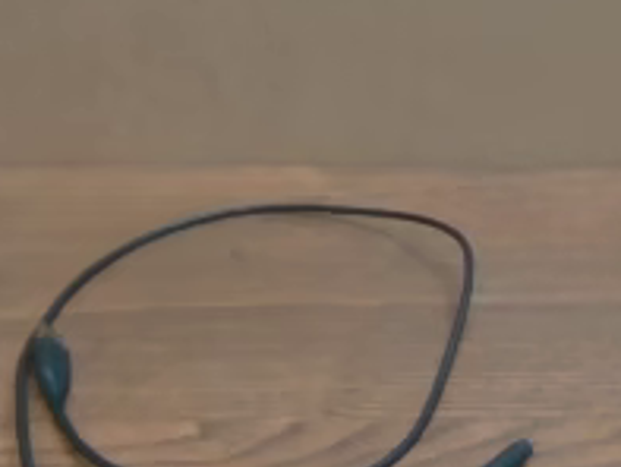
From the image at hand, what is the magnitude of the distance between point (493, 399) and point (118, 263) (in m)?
0.214

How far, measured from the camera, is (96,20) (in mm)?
610

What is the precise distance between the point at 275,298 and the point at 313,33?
181 millimetres

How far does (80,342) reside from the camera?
46.7 centimetres

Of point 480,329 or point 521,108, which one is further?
point 521,108

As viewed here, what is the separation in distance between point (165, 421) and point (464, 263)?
17.5 cm

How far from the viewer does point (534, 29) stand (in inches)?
22.96

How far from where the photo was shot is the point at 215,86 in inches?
24.33

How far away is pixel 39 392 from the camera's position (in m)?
0.434

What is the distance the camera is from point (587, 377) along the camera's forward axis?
414mm

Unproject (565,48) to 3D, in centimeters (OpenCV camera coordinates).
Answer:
(14.8, -10.7, 58.5)

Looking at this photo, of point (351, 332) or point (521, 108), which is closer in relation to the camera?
point (351, 332)

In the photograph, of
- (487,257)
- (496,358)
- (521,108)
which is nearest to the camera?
(496,358)

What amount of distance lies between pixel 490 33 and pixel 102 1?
21.7 centimetres

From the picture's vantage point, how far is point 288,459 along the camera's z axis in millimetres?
383

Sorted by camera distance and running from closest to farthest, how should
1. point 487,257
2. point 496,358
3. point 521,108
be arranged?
point 496,358
point 487,257
point 521,108

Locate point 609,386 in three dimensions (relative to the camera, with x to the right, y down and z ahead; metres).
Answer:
(0.124, 0.063, 0.409)

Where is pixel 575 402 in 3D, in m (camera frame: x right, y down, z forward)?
(0.107, 0.068, 0.399)

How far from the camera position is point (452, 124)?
61.2 cm

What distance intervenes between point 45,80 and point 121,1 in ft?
0.218

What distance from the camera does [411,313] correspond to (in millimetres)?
471

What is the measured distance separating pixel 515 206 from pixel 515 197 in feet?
0.034
